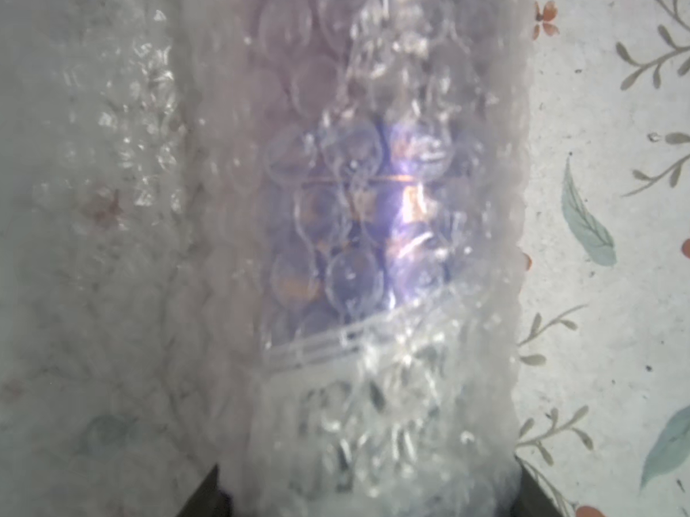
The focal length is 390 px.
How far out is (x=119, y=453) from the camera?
4.60 inches

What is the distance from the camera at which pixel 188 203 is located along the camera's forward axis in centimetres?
10.9

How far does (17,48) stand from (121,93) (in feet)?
0.10

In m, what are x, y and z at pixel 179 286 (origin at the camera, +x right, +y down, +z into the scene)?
(-0.045, 0.007, 0.111)

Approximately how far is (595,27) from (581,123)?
25 mm

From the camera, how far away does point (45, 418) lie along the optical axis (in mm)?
118

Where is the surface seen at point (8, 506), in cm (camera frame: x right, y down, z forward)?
(-9.5, 6.6, 12.1)

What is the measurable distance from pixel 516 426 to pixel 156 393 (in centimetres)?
10.2

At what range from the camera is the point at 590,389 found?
0.352ft

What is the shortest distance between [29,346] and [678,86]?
0.637 ft

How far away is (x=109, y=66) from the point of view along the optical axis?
0.354 feet

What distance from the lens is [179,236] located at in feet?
0.36

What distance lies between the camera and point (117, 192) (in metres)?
0.11

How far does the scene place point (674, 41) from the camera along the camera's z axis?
9.9 centimetres
